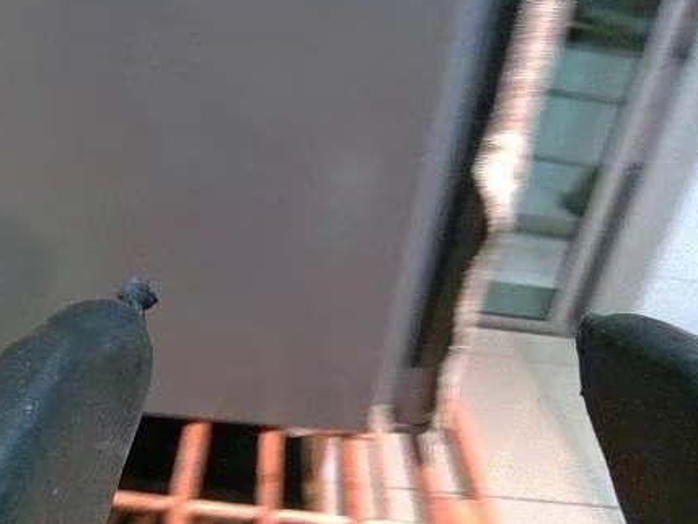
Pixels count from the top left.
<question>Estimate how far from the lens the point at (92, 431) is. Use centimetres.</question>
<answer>7.4 cm</answer>
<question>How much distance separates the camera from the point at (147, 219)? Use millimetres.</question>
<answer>287 mm</answer>
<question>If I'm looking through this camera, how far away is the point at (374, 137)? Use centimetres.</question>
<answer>27.7 cm</answer>
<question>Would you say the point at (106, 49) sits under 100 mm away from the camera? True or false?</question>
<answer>false</answer>
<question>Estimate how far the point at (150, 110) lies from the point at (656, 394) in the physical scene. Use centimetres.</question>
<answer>23.0 cm</answer>
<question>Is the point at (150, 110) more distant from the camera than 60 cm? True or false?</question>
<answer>false</answer>
